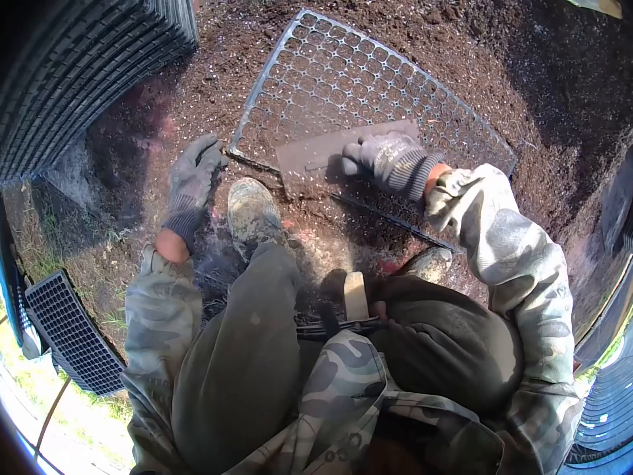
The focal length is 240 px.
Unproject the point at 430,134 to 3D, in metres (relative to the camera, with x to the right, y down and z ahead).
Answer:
(0.193, -0.179, 0.361)

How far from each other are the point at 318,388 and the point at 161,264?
229 millimetres

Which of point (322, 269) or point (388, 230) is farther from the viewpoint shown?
point (322, 269)

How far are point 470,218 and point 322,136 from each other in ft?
0.809

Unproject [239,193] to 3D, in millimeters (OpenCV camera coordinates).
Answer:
(-130, -73, 389)

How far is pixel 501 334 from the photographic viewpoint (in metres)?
0.170

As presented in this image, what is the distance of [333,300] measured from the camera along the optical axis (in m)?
0.549

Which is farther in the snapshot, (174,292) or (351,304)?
(351,304)

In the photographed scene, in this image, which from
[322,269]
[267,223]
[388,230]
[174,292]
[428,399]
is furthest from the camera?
[322,269]

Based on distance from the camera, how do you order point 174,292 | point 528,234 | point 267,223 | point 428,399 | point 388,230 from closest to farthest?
point 428,399 < point 528,234 < point 174,292 < point 267,223 < point 388,230

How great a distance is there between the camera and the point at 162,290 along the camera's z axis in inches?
10.16

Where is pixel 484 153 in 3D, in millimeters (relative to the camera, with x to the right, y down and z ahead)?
(328, -169, 376)

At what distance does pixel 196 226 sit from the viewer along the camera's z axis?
30.6 cm

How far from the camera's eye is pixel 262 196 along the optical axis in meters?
0.399

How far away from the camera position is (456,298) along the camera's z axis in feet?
0.837

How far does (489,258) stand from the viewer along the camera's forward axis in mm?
216

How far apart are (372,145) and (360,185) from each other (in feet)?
0.347

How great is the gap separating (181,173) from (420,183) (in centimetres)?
30.0

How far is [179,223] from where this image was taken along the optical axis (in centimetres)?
27.4

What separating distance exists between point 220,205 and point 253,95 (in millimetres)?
215

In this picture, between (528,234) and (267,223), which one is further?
(267,223)

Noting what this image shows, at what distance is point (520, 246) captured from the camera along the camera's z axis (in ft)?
0.616

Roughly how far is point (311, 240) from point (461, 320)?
0.332 m
